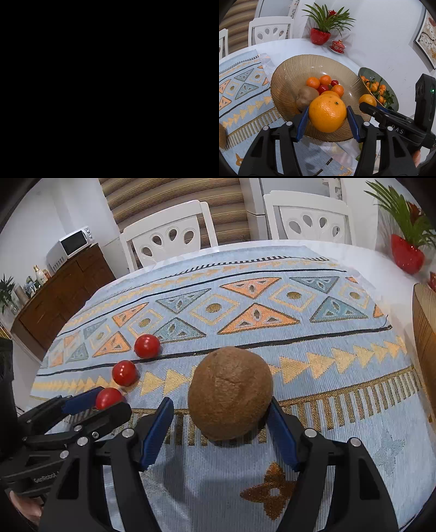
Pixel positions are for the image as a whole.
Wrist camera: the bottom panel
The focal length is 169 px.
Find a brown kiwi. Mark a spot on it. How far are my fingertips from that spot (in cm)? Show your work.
Where the fingertips would meet: pixel (219, 404), depth ≈ 12.9 cm
Brown kiwi: pixel (230, 392), depth ≈ 9.0 cm
Forward = object depth − fingertip depth = 9.0 − 12.9 = -3.9 cm
Right of the fingertips ≈ 0.6 cm
Down from the fingertips ≈ -1.8 cm
Total distance = √(forward² + right² + down²) = √((-3.9)² + 0.6² + (-1.8)²) = 4.3 cm
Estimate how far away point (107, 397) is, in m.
0.127
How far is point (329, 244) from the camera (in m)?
0.332
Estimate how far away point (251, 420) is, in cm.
9.3
